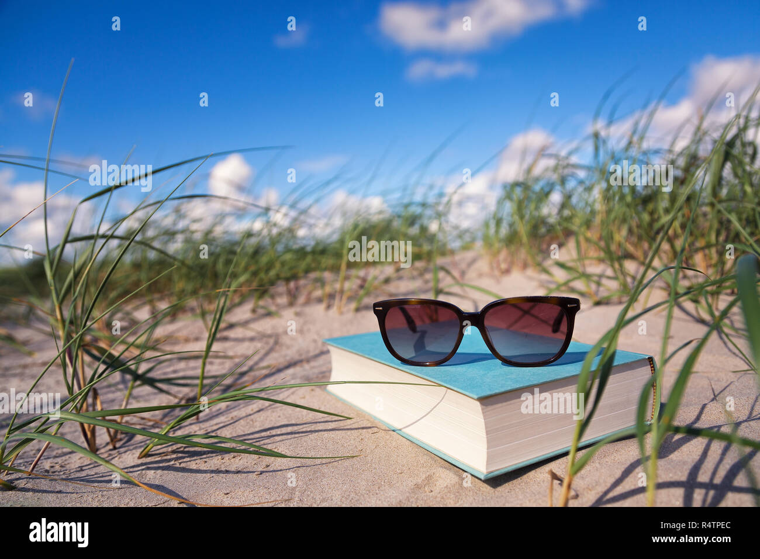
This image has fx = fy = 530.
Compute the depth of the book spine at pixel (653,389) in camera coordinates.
I'd estimate 0.350 meters.
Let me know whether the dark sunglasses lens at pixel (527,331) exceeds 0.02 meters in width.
Yes
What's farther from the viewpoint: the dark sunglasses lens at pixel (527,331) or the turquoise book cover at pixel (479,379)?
The dark sunglasses lens lies farther out.
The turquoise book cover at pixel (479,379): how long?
0.221 meters, roughly.
